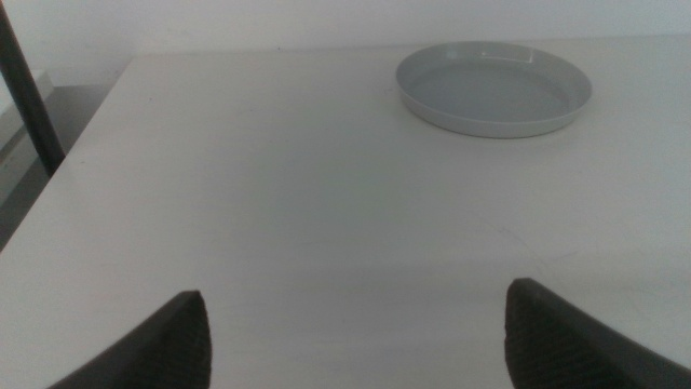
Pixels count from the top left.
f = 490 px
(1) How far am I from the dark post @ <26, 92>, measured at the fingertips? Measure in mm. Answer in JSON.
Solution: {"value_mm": 368}
